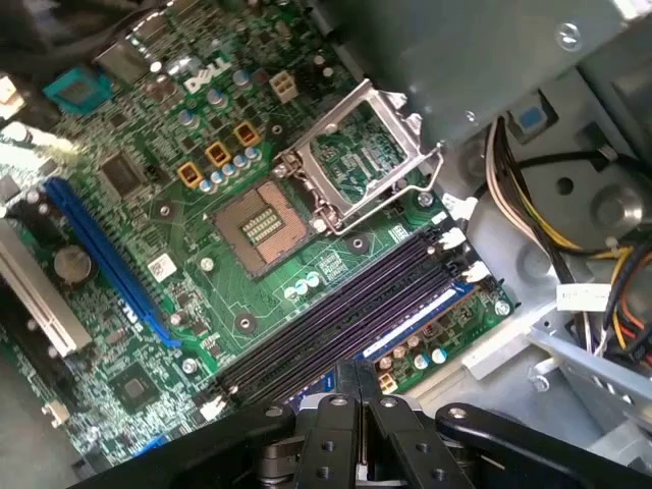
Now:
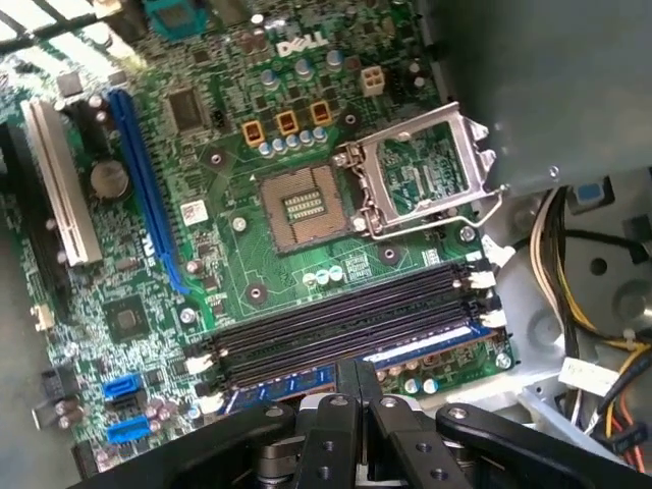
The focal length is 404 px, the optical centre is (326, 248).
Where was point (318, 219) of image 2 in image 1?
[279, 234]
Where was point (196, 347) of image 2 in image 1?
[203, 394]
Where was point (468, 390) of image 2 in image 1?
[479, 347]
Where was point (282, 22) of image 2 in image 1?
[182, 61]
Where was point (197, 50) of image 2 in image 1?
[112, 115]
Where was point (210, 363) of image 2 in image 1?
[223, 403]
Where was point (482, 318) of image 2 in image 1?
[465, 275]
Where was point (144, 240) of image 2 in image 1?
[125, 310]
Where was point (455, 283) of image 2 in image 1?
[429, 250]
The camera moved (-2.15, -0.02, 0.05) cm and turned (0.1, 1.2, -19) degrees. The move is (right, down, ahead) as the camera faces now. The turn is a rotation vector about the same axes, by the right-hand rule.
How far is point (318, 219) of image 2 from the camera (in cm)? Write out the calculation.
In image 1: (279, 234)
Lens distortion: small
Corrected for the turn = (279, 234) rotated by (-0.1, -1.2, 19) degrees = (278, 219)
Parallax in x = 278 − 318 = -40 px
Pixels from centre = 278 − 326 = -48 px
Depth = (focal length × move right − pixels from centre × move ahead) / parallax = (404 × (-2.15) − (-48) × 0.05) / (-40) = (-868.6 − (-2.4)) / (-40) = -866.2 / (-40) = 21.7 cm
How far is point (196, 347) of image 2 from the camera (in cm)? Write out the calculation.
In image 1: (203, 394)
Lens distortion: small
Corrected for the turn = (203, 394) rotated by (-0.1, -1.2, 19) degrees = (152, 346)
Parallax in x = 152 − 196 = -44 px
Pixels from centre = 152 − 326 = -174 px
Depth = (focal length × move right − pixels from centre × move ahead) / parallax = (404 × (-2.15) − (-174) × 0.05) / (-44) = (-868.6 − (-8.7)) / (-44) = -859.9 / (-44) = 19.5 cm
